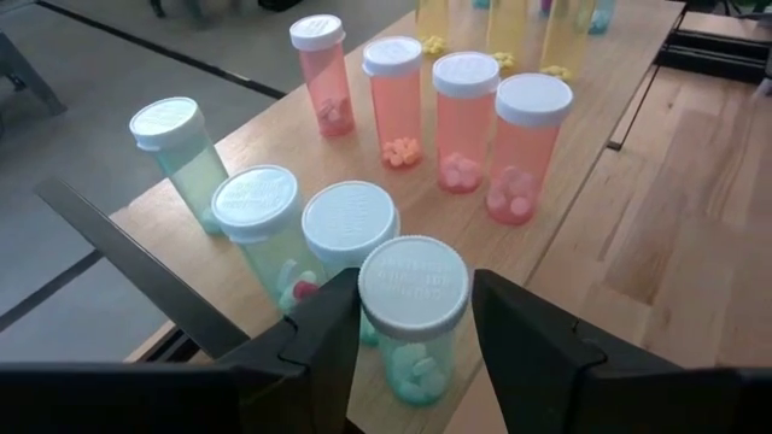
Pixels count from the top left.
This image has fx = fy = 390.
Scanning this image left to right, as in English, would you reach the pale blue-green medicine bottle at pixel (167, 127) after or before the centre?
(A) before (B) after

A

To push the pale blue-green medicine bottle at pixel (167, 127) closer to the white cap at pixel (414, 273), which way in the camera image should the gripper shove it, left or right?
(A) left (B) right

B

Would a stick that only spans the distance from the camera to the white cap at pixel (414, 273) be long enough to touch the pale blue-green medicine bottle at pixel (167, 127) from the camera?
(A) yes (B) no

B

